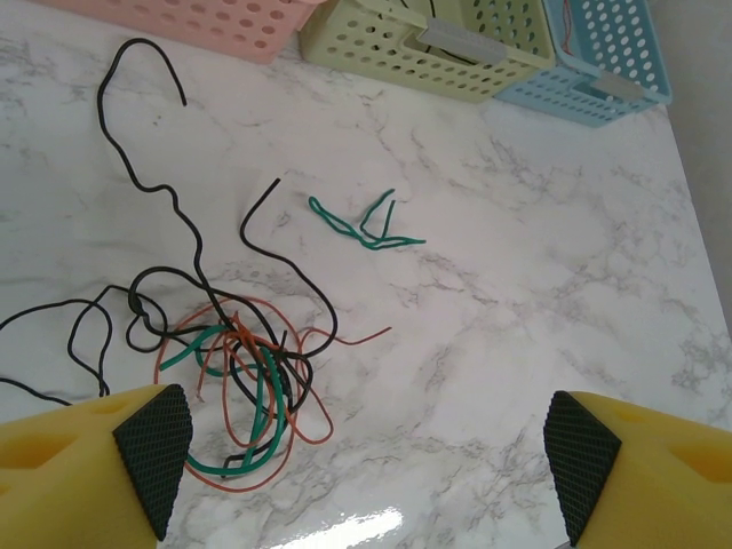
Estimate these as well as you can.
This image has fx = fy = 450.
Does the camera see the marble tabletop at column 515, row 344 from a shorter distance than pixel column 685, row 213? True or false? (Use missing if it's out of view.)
True.

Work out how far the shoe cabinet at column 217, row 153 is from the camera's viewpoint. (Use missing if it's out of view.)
missing

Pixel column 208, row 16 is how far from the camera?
0.271 m.

